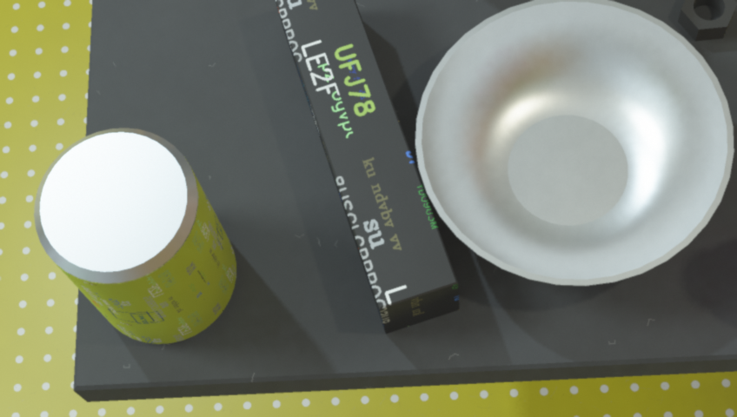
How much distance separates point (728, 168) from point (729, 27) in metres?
0.113

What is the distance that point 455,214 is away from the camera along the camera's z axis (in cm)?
67.2

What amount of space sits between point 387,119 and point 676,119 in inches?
5.84

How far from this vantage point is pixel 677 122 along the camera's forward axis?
69.2 cm

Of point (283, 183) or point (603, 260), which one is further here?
point (283, 183)

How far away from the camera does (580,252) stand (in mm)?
682

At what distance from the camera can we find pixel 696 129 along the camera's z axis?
0.682 meters

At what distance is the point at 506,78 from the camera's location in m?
0.711

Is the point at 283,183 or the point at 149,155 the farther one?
the point at 283,183

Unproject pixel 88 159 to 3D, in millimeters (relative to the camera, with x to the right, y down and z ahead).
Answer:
(-126, -22, 610)

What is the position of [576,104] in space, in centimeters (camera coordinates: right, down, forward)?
(10.9, -5.5, 71.6)

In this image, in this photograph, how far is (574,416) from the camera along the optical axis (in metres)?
1.300

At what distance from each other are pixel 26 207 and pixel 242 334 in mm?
792

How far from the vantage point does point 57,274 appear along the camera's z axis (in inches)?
54.87

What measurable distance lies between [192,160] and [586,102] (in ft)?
0.691

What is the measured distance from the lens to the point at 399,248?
652 mm

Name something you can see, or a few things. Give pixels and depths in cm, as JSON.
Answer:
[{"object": "bowl", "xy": [574, 141], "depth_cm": 70.9}, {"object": "can", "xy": [136, 234], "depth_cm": 59.5}]

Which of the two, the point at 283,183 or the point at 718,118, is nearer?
the point at 718,118
